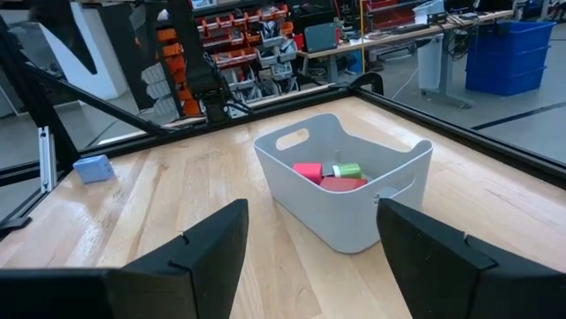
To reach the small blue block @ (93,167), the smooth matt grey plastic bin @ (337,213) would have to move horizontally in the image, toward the left.
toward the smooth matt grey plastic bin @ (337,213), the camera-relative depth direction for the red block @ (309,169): closer
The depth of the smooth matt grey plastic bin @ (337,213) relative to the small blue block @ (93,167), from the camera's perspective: closer.
